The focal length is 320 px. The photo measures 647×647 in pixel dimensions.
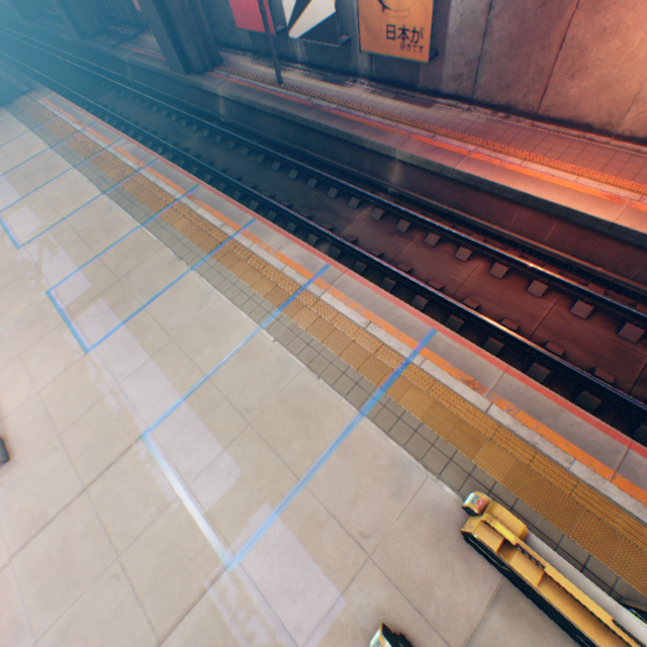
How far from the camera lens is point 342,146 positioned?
11.6m

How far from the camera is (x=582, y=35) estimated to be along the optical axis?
297 inches

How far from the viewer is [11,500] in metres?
6.34

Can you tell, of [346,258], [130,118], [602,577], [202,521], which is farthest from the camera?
[130,118]

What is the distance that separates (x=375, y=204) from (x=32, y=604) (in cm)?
1189

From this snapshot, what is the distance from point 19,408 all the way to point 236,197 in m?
8.97

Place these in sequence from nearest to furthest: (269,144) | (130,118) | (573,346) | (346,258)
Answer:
(573,346), (346,258), (269,144), (130,118)

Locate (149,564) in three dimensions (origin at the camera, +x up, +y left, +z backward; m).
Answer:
(-4.00, 2.89, -5.37)

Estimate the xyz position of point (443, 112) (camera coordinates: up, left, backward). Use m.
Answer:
(6.92, -3.93, -10.62)

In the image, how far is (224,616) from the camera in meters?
4.85

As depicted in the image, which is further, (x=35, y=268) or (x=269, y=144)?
(x=269, y=144)

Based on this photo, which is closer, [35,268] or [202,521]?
[202,521]

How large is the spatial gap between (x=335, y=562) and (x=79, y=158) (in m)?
17.0

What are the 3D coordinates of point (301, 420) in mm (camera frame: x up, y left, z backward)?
(-1842, 415, -6172)

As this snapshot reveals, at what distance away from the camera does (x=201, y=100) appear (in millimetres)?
16141

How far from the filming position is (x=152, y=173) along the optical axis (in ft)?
38.9

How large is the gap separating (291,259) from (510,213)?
6.07 m

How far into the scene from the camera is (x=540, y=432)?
17.7ft

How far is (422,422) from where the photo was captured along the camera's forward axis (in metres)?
5.80

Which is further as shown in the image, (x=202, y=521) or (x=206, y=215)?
(x=206, y=215)

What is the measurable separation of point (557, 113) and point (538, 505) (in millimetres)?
9948

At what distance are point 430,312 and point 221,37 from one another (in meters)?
18.0

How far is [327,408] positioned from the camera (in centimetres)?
620
